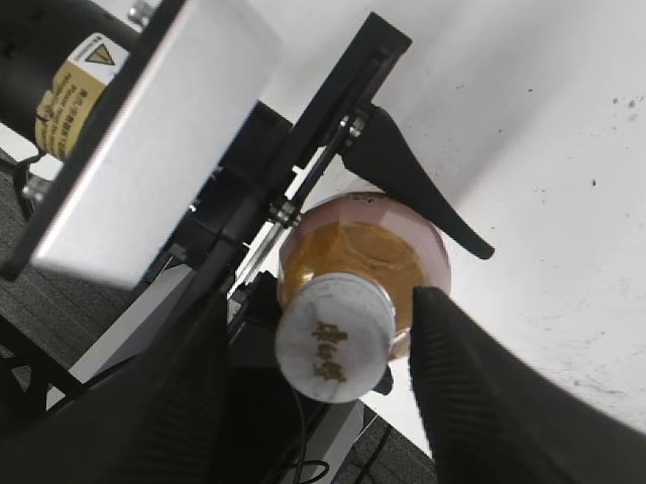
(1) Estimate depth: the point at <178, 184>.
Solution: Approx. 11.0 centimeters
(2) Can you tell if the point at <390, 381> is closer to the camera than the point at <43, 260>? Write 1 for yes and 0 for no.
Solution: 0
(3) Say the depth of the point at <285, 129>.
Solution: Approx. 17.4 centimeters
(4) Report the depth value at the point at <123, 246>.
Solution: Approx. 11.2 centimeters
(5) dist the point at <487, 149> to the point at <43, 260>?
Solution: Approx. 27.3 centimeters
